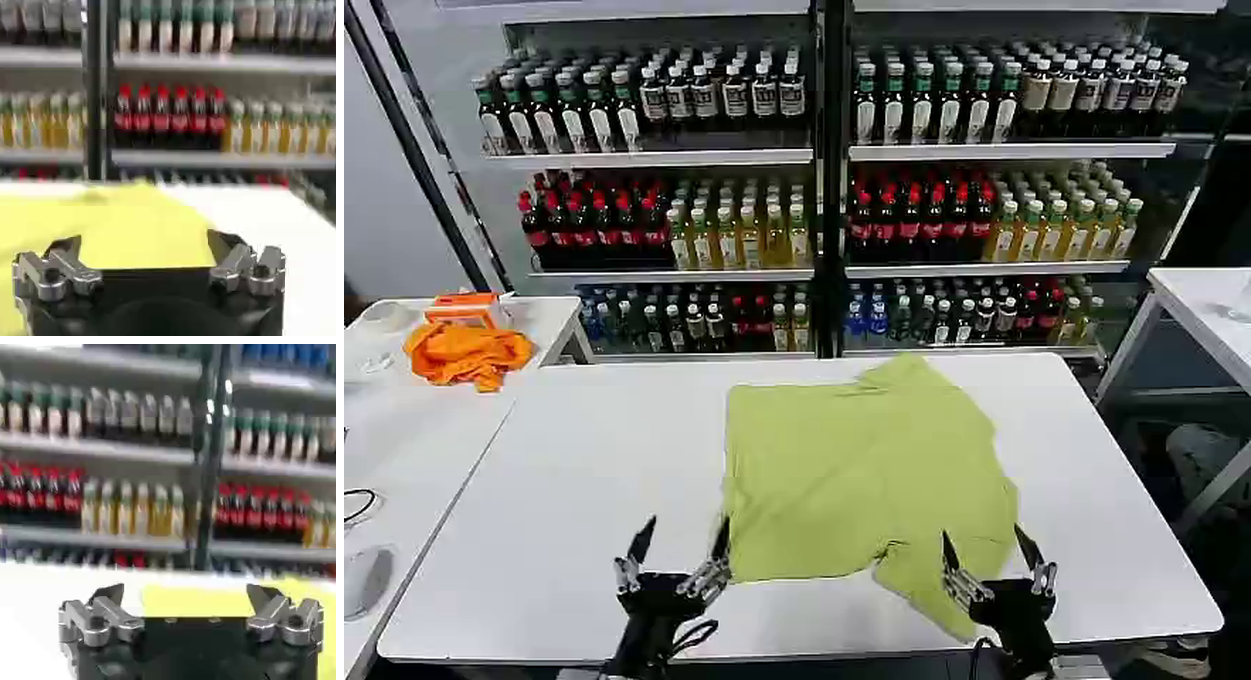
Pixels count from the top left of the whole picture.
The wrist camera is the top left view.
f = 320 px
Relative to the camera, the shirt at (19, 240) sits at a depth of 0.336 m.
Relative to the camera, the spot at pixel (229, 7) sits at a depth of 1.089 m.
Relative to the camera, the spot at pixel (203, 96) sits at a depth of 1.158 m.
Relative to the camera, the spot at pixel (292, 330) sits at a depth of 0.271 m.
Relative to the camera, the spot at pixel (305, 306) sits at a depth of 0.295 m.
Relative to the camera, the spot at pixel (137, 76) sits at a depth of 1.172 m.
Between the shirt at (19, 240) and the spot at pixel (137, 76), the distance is 0.935 m.
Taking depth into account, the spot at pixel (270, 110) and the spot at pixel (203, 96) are 0.238 m apart.
